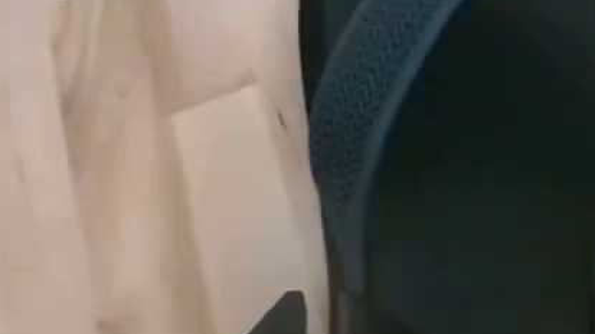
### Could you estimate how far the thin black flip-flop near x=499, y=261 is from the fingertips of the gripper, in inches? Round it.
3 in.

